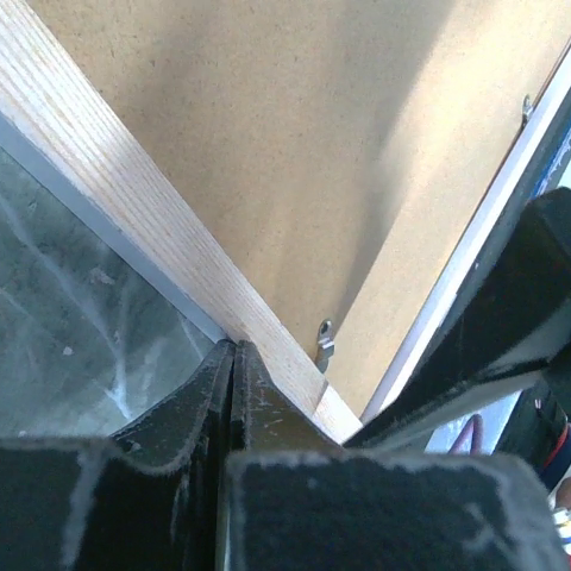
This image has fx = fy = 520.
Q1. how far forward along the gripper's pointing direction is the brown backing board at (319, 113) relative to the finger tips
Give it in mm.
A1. roughly 59 millimeters

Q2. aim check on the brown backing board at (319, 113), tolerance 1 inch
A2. no

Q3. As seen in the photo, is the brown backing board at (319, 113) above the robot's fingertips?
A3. yes

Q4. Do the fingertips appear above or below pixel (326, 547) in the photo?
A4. above

